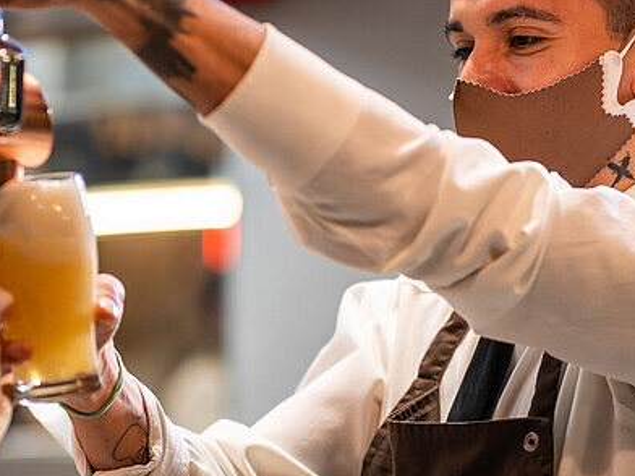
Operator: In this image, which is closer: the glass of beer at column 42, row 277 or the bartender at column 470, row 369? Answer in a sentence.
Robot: I'd say the glass of beer.
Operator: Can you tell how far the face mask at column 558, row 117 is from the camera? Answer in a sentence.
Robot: The depth is 2.43 m.
